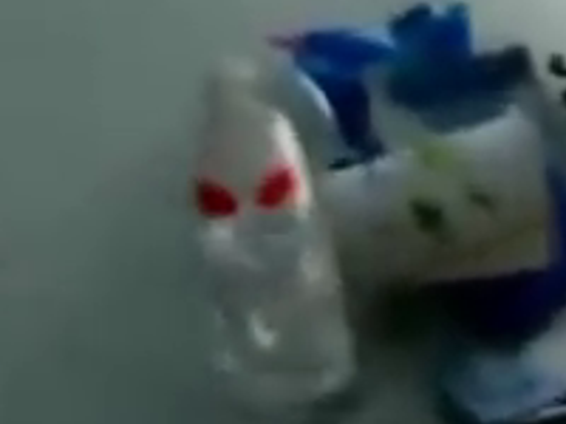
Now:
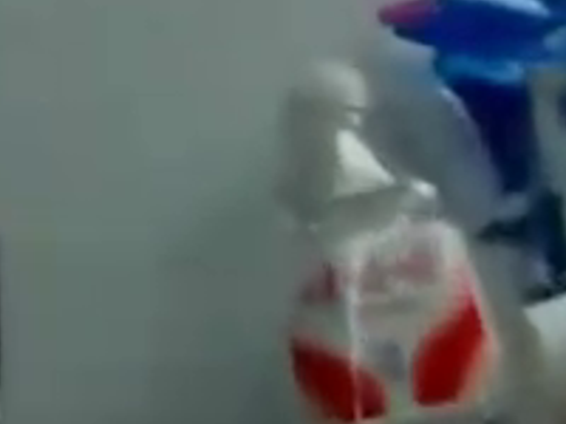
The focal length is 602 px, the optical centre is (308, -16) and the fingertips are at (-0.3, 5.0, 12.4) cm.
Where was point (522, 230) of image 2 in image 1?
[352, 161]
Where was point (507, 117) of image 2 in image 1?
[352, 102]
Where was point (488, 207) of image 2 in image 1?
[334, 155]
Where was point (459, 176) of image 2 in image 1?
[319, 142]
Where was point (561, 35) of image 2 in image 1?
[399, 55]
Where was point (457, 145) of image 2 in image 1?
[317, 119]
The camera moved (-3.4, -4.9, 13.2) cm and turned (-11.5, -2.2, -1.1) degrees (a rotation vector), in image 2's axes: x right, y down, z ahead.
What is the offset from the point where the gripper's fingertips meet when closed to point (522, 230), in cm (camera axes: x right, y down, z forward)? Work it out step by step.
In image 1: (352, 161)
Lens distortion: too large to triangulate
Estimated depth ≈ 18.0 cm
Right of the camera ≈ 7.1 cm
Down from the camera ≈ 8.2 cm
From the fingertips = (right, down, depth) - fingertips = (7.1, 8.2, 18.0) - (-0.3, 5.0, 12.4) = (7.4, 3.2, 5.6) cm
Between the fingers? no
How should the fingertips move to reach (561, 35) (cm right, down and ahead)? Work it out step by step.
In image 1: (399, 55)
Lens distortion: too large to triangulate
Estimated depth ≈ 22.9 cm
Right of the camera ≈ 10.3 cm
Down from the camera ≈ 2.1 cm
From the fingertips = (right, down, depth) - fingertips = (10.3, 2.1, 22.9) - (-0.3, 5.0, 12.4) = (10.6, -2.9, 10.5) cm
Between the fingers? no
